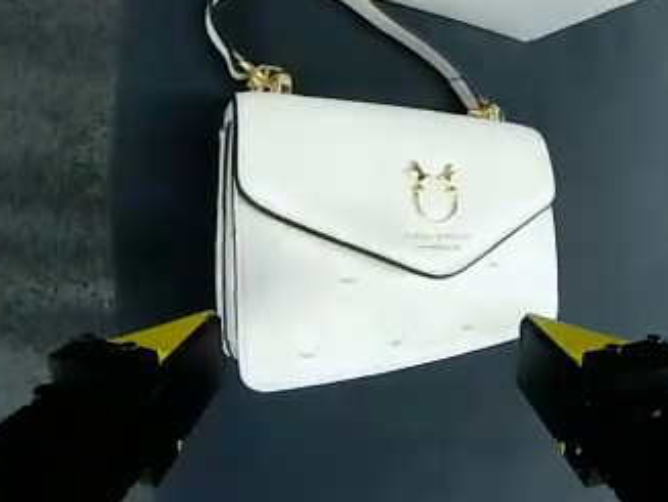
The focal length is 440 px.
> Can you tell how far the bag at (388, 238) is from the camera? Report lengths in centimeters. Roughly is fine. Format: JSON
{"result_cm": 20}
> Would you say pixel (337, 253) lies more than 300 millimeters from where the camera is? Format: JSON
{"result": false}
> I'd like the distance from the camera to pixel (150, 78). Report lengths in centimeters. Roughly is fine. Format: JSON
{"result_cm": 21}
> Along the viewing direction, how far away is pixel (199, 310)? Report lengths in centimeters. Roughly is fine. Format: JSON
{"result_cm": 24}
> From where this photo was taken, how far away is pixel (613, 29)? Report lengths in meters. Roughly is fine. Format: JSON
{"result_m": 0.38}
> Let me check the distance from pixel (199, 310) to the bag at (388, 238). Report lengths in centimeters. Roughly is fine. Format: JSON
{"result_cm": 11}
